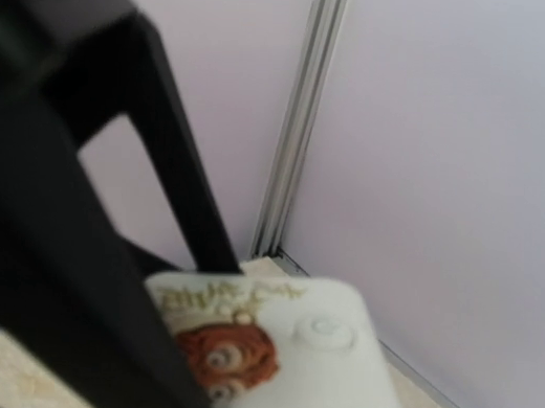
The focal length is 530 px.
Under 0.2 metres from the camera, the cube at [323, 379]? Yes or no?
Yes

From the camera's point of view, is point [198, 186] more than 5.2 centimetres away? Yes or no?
Yes

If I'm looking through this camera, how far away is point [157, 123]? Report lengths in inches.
I'd say 4.4 inches.

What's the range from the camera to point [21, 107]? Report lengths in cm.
Somewhere near 5.6 centimetres.

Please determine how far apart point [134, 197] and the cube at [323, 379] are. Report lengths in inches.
Straight line: 23.3 inches.

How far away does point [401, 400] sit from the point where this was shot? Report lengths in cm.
About 61.3 centimetres.

